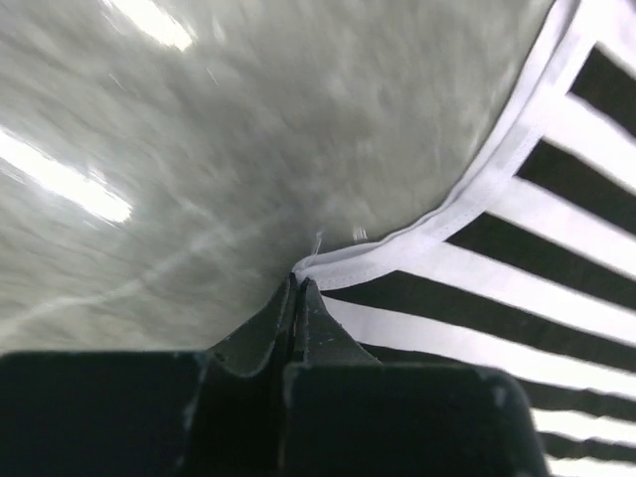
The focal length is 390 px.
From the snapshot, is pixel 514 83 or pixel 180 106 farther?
pixel 514 83

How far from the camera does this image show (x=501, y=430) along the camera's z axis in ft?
0.098

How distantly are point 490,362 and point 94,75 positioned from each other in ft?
0.729

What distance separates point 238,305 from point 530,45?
0.526ft

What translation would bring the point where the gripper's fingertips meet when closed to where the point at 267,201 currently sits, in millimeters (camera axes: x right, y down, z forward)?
(-13, -33, 2)

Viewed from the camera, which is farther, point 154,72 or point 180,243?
point 180,243

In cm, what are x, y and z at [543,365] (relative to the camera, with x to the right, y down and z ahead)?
(13.2, 7.2, 22.4)

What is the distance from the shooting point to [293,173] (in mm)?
150

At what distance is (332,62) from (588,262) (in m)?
0.170

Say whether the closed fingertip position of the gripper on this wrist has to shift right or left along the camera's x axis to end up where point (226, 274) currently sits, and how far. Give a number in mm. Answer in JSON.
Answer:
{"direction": "left", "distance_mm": 31}

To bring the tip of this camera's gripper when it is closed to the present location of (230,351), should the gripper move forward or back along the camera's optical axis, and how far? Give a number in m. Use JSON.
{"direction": "back", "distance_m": 0.070}

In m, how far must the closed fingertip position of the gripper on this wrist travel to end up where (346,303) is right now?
0.037

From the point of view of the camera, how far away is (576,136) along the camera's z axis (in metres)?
0.172

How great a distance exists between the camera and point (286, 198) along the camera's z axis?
153 millimetres

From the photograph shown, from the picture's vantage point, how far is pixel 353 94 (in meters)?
0.145

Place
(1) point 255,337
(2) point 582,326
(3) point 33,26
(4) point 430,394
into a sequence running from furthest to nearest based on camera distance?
(2) point 582,326, (3) point 33,26, (1) point 255,337, (4) point 430,394

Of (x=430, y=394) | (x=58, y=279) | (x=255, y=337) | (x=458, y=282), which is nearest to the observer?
(x=430, y=394)

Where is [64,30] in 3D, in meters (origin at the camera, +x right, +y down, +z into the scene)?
(-0.076, -0.064, 0.116)

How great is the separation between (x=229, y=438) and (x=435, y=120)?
144 mm

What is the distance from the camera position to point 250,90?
0.135 meters

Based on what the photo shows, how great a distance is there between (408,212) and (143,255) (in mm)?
110

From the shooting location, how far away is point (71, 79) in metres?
0.121

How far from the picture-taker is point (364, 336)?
0.186 metres

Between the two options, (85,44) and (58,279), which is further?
(58,279)

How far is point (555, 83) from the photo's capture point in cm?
16.0

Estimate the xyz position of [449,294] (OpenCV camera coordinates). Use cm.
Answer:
(6.5, 2.6, 18.9)
